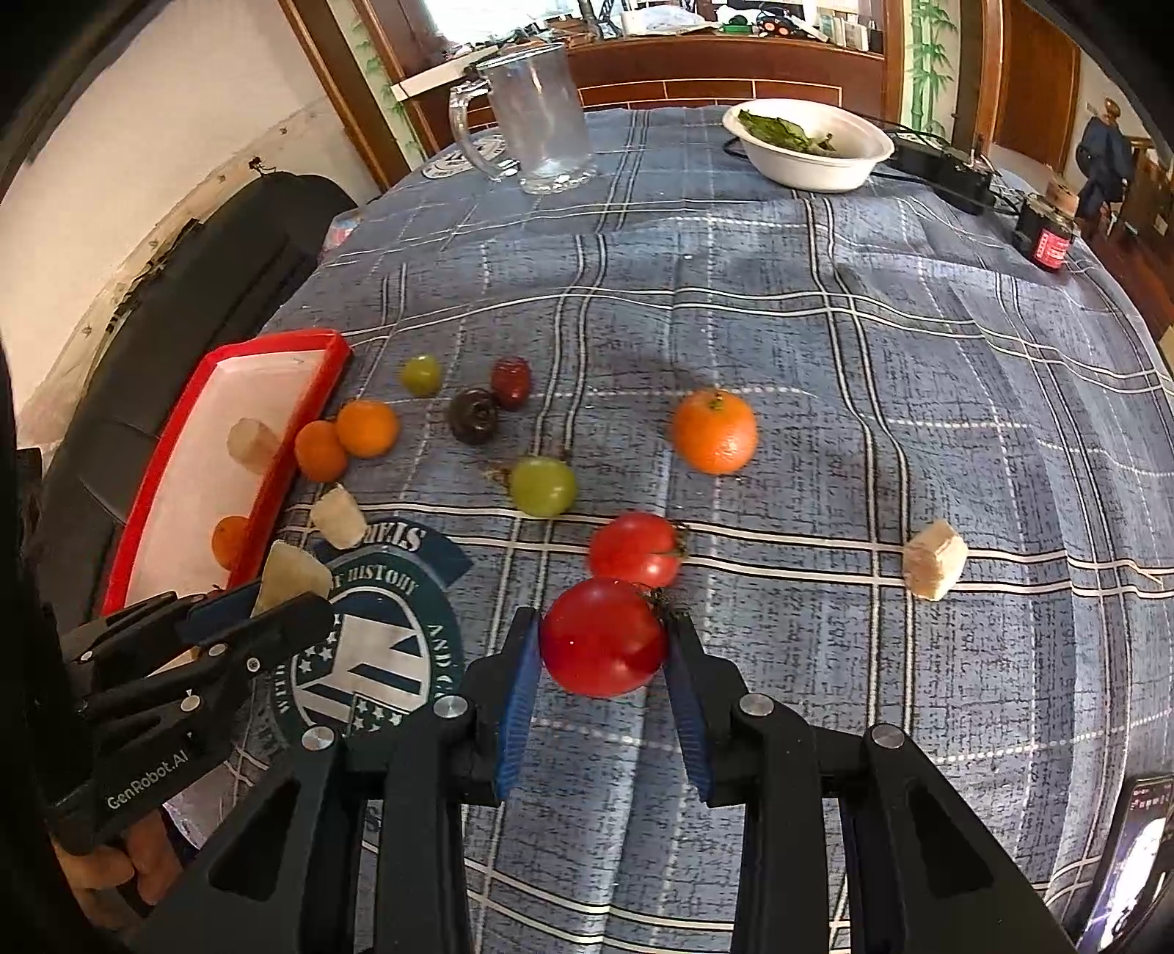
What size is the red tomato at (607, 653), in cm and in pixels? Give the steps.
Real size ≈ 3.0 cm
Opposite edges: (574, 586), (626, 691)
Apparent size = sqrt((626 - 574)^2 + (691 - 586)^2) = 117 px
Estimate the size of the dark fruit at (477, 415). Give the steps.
Real size ≈ 2.4 cm
Opposite edges: (450, 426), (496, 408)
Apparent size = sqrt((496 - 450)^2 + (426 - 408)^2) = 49 px
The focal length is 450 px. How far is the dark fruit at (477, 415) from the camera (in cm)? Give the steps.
Distance = focal length * real size / apparent size = 450 * 2.4 / 49 = 22.0 cm
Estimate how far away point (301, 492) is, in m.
0.24
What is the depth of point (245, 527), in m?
0.21
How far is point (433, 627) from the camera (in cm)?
18.6
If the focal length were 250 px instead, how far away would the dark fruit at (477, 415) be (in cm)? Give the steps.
Distance = focal length * real size / apparent size = 250 * 2.4 / 49 = 12.2 cm
